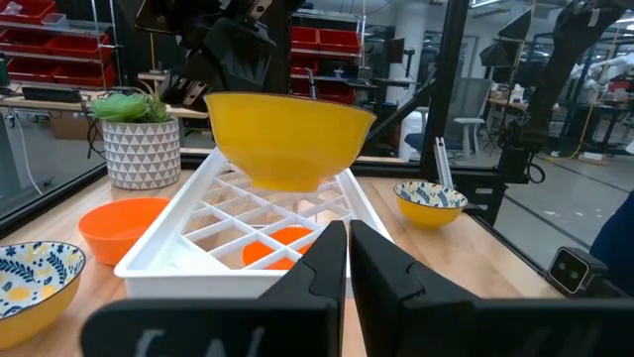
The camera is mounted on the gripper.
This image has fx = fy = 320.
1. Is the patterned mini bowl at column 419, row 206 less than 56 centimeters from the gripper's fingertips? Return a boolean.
True
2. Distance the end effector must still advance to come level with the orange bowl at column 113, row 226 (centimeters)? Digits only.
28.5
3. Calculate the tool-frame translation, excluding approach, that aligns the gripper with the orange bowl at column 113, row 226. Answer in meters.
left by 0.290, down by 0.148
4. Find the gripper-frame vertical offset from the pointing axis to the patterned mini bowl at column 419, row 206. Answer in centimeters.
down by 15.5
